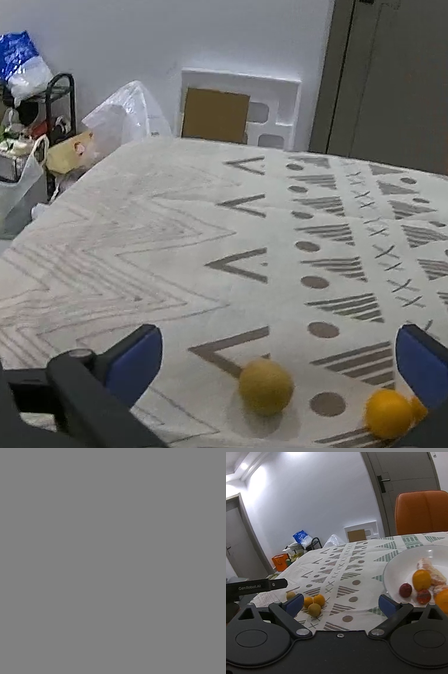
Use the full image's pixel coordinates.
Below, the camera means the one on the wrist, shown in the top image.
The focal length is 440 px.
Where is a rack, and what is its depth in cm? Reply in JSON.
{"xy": [67, 100], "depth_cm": 158.9}
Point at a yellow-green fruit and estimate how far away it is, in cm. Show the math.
Location: (265, 387)
Endpoints: (239, 375), (290, 402)
Span in the image = √((290 - 239)² + (402 - 375)²) = 58 px
Real span ≈ 2.7 cm
Distance from the camera = focal length × real span / span in the image = 440 × 2.7 / 58 = 20.5 cm
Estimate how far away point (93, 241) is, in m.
0.29
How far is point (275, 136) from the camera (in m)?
1.65
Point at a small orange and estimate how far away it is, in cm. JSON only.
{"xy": [388, 412], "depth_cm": 19.1}
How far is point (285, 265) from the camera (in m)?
0.30
